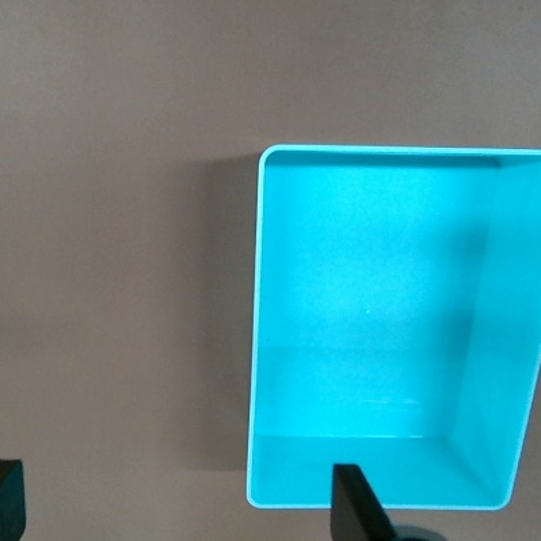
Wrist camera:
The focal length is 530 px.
Q: What planar move lines the claw up with the rectangular turquoise plastic bin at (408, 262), no forward motion in inches?
A: right 7.8, up 1.6
Q: if the hand moves 30 inches straight ahead, does it still fall short of the rectangular turquoise plastic bin
Answer yes or no.
A: no
